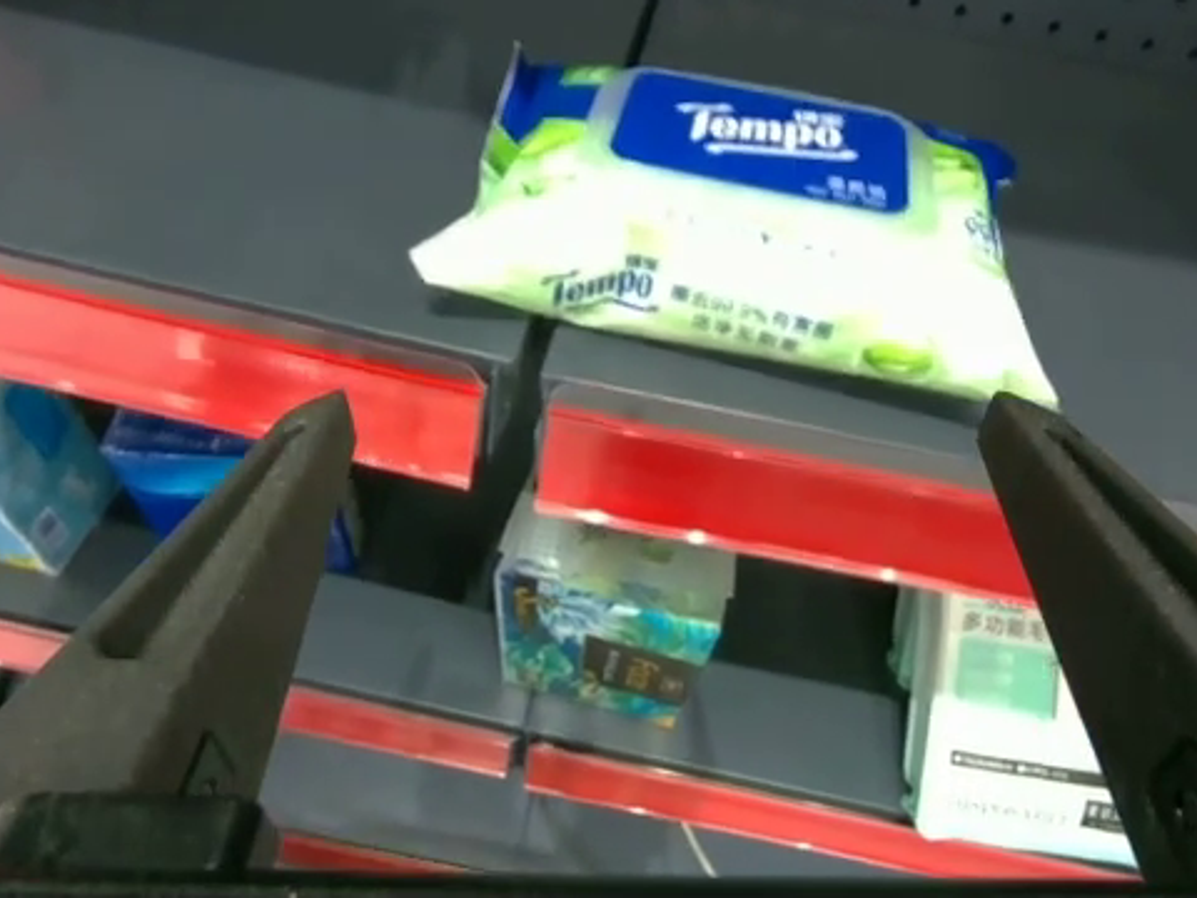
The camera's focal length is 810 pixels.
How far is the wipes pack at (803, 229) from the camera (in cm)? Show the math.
Real size ≈ 17.8 cm
Endpoints: (483, 170), (1003, 267)
Apparent size = √((1003 - 483)² + (267 - 170)²) = 529 px
Depth = focal length × real size / apparent size = 810 × 17.8 / 529 = 27.3 cm
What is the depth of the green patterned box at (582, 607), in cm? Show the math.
Real size ≈ 13.3 cm
Endpoints: (496, 584), (714, 644)
Apparent size = √((714 - 496)² + (644 - 584)²) = 226 px
Depth = focal length × real size / apparent size = 810 × 13.3 / 226 = 47.7 cm
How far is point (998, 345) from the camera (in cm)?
24.6
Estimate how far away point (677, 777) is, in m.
0.60
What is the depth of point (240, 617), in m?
0.08
